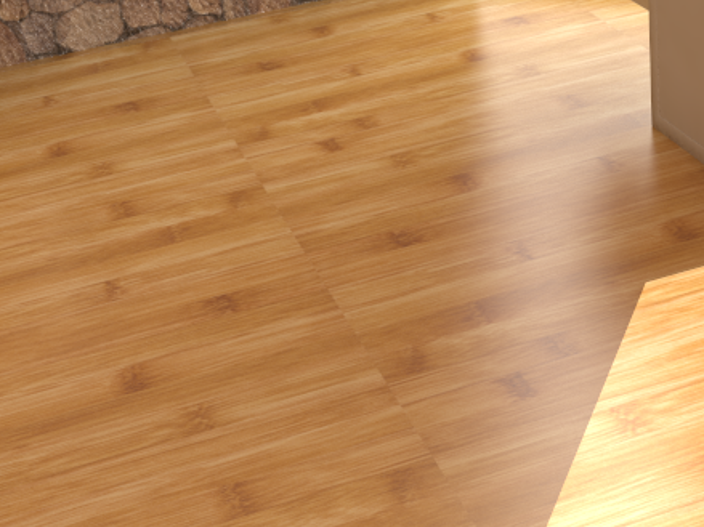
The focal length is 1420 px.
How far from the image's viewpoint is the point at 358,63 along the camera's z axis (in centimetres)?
287

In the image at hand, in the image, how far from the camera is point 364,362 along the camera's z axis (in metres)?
1.92

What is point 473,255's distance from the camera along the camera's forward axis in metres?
2.14

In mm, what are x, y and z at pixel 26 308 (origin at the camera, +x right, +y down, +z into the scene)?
(-486, 66, 2154)

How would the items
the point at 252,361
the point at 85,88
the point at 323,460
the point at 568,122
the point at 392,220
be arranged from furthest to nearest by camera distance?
the point at 85,88 > the point at 568,122 > the point at 392,220 > the point at 252,361 > the point at 323,460

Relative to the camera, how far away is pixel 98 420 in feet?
6.16

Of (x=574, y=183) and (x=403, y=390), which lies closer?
(x=403, y=390)

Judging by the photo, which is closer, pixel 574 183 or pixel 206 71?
pixel 574 183

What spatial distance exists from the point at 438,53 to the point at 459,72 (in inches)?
4.7

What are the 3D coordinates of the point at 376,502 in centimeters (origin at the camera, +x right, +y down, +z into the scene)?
(3, 27, 167)

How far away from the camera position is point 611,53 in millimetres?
2759

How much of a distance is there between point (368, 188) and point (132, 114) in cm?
62

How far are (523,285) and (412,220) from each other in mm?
279

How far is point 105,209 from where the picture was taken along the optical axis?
7.93 ft

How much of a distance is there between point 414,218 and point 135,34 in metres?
1.11

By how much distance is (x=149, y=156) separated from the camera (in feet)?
8.48

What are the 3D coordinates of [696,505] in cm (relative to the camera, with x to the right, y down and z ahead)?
(38, 27, 159)

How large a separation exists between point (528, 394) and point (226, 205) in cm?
76

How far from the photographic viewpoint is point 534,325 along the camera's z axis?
195 centimetres

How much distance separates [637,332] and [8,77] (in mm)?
1649

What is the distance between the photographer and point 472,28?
2969 mm

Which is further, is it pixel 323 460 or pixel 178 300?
pixel 178 300

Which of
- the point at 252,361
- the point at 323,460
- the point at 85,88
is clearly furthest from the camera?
the point at 85,88
